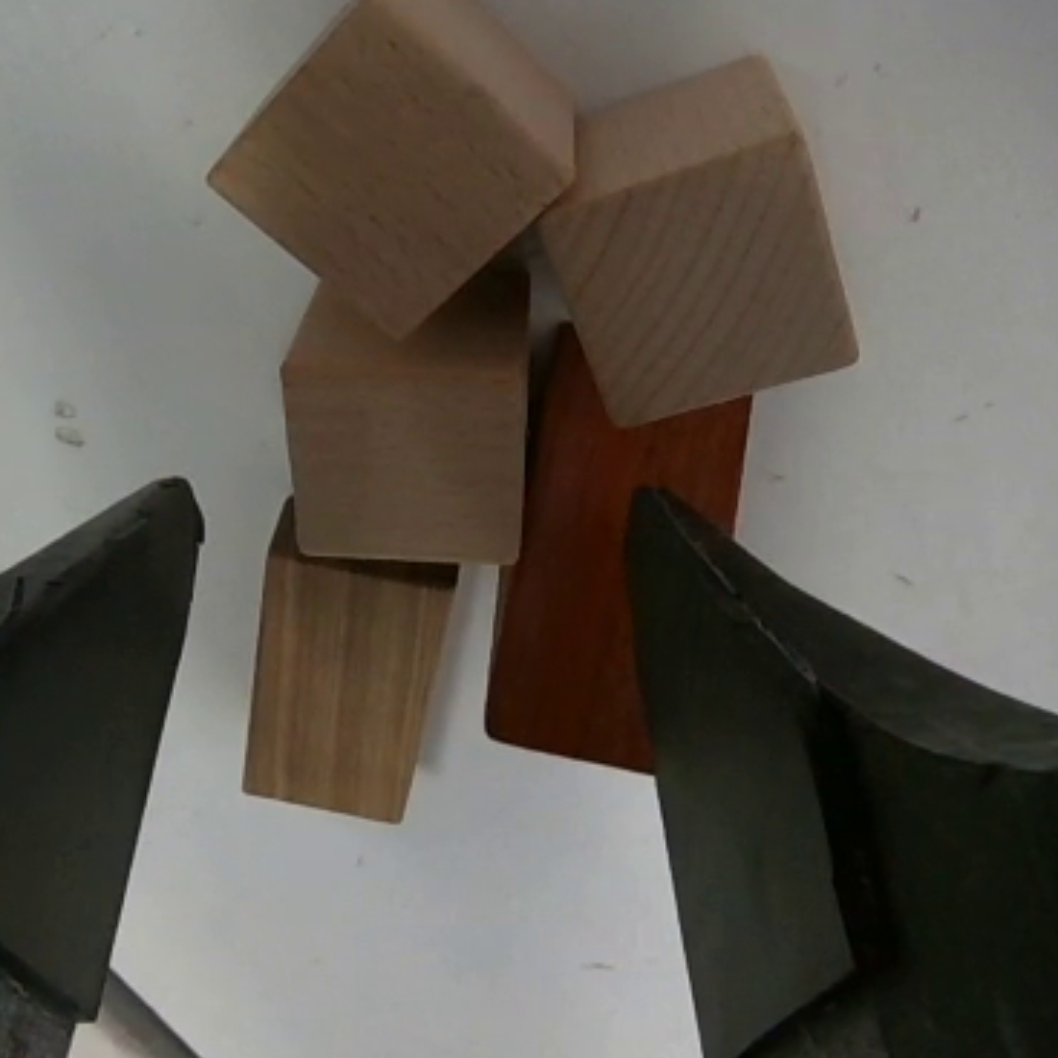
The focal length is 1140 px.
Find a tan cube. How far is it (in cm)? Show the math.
Pixel: (390, 145)
Opposite edges: (306, 57), (514, 235)
Size in pixels = √((514 − 306)² + (235 − 57)²) = 274 px
Actual size ≈ 2.9 cm
Distance = focal length × actual size ÷ size in pixels = 1140 × 2.9 ÷ 274 = 12.1 cm
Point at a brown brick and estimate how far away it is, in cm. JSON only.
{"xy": [344, 664], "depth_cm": 18.3}
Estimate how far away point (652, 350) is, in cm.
13.2
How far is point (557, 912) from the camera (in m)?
0.235
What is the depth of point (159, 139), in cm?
15.6
